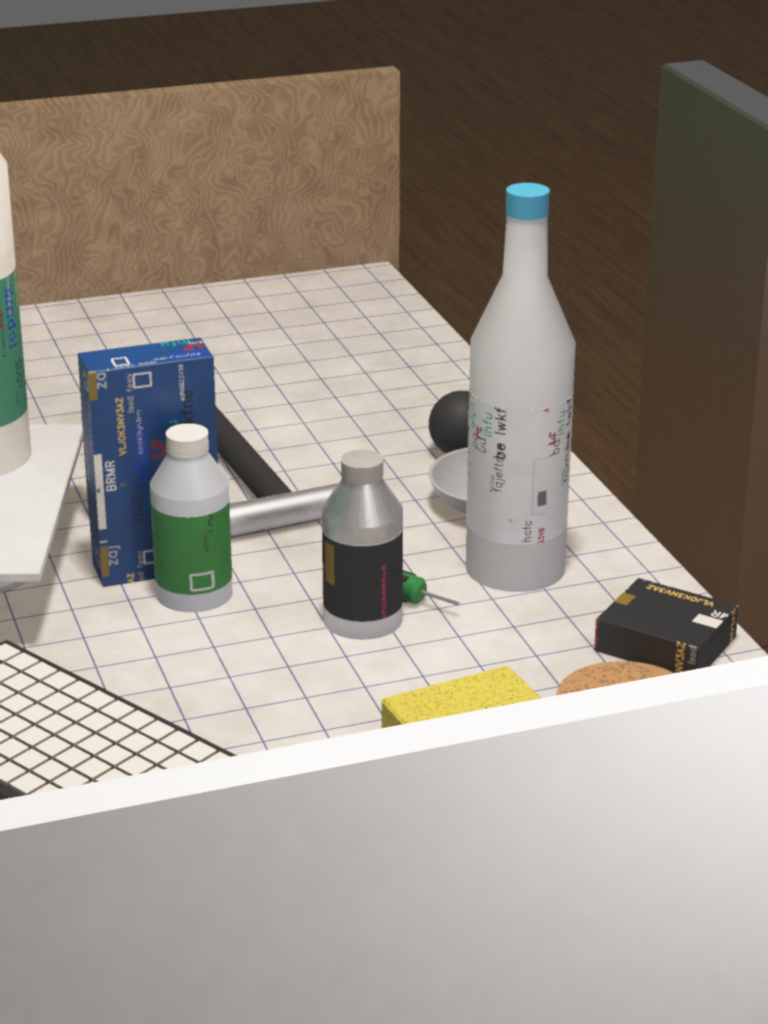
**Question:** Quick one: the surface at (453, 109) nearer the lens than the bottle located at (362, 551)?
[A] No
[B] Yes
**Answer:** [A]

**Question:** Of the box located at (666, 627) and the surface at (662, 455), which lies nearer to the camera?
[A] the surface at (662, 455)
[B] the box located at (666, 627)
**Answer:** [B]

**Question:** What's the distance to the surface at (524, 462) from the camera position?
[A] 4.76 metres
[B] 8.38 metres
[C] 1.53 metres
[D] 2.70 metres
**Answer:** [C]

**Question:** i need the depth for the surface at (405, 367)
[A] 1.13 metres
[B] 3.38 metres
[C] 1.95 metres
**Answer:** [C]

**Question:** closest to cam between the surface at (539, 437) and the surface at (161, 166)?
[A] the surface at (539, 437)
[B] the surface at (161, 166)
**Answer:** [A]

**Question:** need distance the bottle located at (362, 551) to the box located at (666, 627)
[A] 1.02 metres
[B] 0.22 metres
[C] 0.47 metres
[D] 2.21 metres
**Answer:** [B]

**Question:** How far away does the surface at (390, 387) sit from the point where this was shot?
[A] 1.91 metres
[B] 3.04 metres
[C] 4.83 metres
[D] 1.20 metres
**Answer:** [A]

